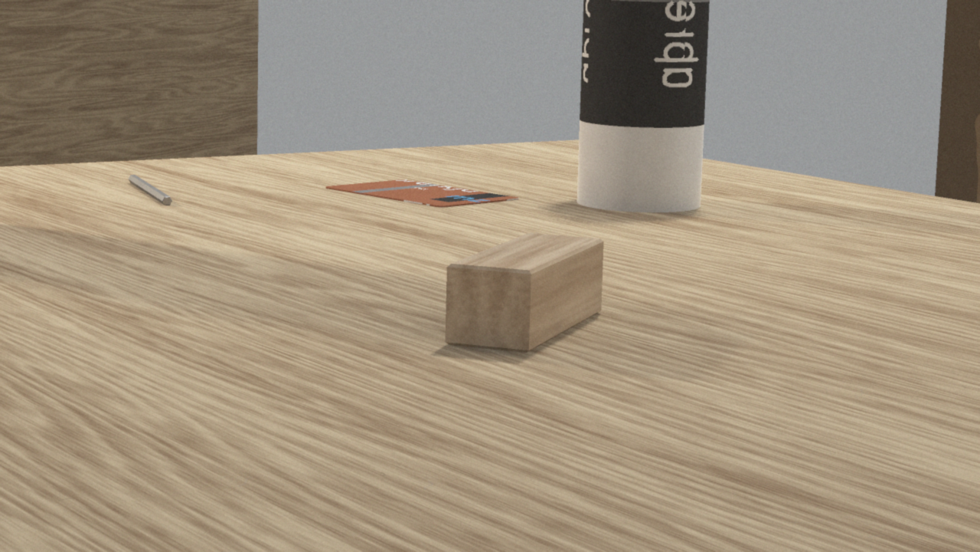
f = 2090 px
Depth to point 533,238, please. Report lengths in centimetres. About 72.1 cm from the camera.
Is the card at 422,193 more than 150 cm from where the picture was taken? nope
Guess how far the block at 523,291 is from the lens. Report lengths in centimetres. It's roughly 65.5 cm from the lens.
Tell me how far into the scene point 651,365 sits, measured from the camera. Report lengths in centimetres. Approximately 64.5 cm.
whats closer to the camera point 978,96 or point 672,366 That's point 672,366.
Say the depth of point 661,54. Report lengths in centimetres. About 97.7 cm from the camera.
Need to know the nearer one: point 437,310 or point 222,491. It's point 222,491.
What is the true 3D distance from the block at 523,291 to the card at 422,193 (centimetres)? Just about 37.9 cm.
